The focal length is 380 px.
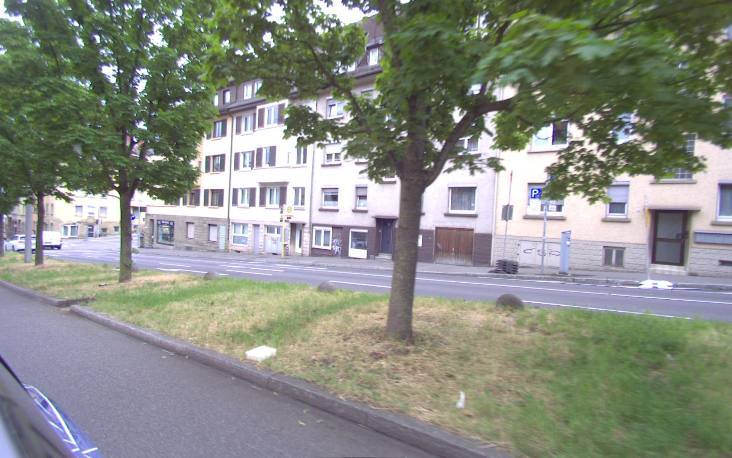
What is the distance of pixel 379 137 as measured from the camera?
4.18 meters

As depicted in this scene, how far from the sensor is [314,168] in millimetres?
26365

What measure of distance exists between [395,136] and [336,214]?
21032 millimetres

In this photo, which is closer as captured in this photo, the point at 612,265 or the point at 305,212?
the point at 612,265

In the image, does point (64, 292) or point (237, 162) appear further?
point (237, 162)

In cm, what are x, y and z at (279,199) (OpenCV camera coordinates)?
(-627, -211, 2944)

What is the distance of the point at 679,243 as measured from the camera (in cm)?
1458

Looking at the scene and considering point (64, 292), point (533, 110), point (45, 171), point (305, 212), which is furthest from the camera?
point (305, 212)

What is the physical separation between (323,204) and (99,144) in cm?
1757

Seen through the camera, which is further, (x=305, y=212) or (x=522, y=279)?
(x=305, y=212)

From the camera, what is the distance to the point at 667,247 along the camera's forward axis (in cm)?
1484

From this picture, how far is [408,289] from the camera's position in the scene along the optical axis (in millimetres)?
10610

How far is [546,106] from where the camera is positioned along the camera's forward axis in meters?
2.56

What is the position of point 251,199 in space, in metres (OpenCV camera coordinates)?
(-8.76, -2.21, 30.61)

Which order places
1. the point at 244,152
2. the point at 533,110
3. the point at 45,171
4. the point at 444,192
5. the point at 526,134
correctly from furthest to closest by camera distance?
the point at 244,152, the point at 444,192, the point at 45,171, the point at 526,134, the point at 533,110

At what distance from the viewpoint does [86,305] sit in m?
7.96

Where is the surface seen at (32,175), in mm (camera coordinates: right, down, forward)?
(-12618, -1940, 14627)

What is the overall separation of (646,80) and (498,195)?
55.2ft

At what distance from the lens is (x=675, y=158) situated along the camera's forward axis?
481 centimetres

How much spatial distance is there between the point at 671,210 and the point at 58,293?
20.0 metres

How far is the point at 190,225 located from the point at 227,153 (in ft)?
28.5

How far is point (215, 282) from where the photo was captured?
10023 millimetres

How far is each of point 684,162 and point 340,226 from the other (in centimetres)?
2062
